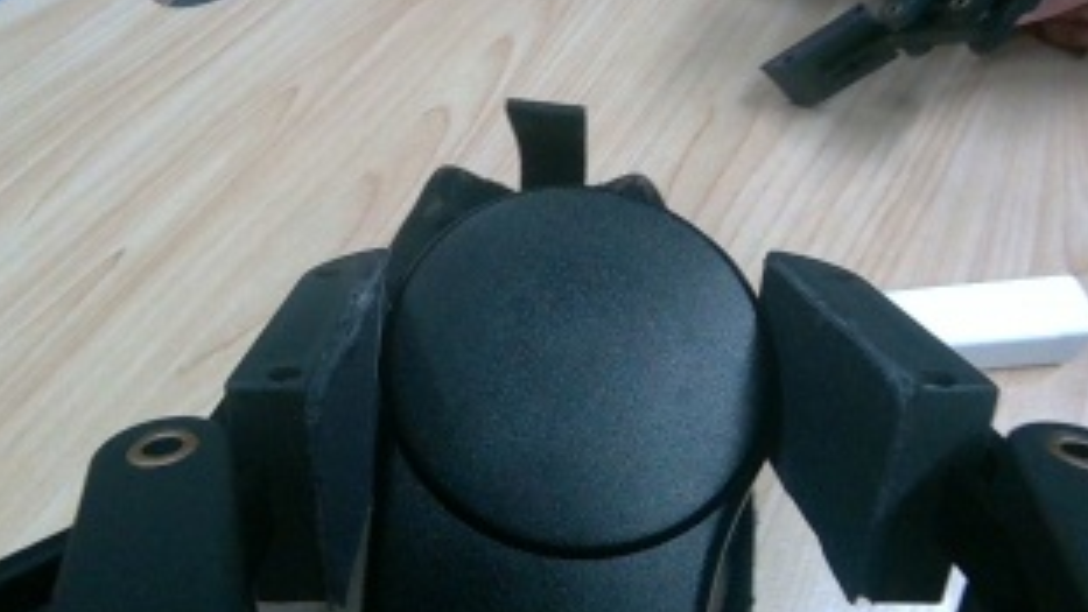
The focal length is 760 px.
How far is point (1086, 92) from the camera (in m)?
0.28
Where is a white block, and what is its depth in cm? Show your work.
Pixel: (1012, 323)
Opposite edges: (993, 285), (1000, 365)
Size in pixels = sqrt((1000 - 993)^2 + (365 - 285)^2) = 80 px
Real size: about 2.2 cm
Depth = focal length * real size / size in pixels = 760 * 2.2 / 80 = 20.9 cm
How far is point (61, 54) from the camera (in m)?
0.35
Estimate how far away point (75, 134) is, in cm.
31.5
